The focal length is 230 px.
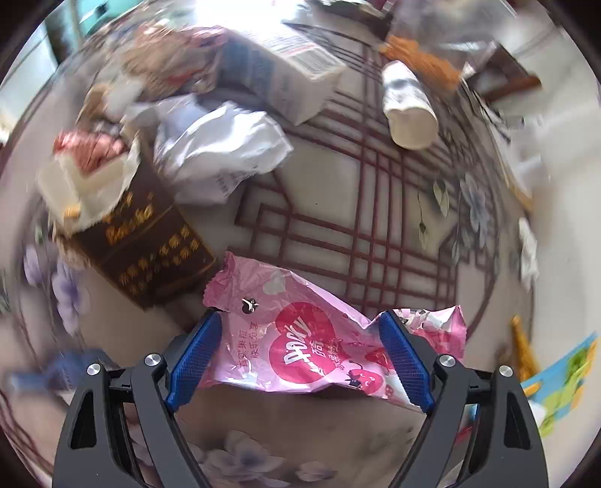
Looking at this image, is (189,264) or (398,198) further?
(398,198)

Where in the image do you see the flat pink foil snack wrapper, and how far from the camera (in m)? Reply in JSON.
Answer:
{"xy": [300, 338], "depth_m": 0.112}

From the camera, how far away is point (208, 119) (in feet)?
0.289

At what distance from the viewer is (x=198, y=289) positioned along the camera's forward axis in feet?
0.392

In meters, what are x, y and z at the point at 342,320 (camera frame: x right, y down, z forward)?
(0.021, 0.035, 0.115)

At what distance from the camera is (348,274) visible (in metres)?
0.149

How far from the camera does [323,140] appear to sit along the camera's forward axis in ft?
0.532

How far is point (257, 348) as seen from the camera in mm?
109

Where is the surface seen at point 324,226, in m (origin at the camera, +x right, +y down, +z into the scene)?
(0.015, -0.017, 0.149)

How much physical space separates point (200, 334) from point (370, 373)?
0.277 feet

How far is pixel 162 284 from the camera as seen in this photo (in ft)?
0.308

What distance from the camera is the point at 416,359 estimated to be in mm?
73

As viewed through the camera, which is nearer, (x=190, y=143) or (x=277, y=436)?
(x=190, y=143)

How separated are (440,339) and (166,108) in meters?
0.196

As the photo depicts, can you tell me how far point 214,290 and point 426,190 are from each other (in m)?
0.196

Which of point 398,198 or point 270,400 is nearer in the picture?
point 270,400

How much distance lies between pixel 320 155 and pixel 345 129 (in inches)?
1.61

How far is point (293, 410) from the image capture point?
0.402ft
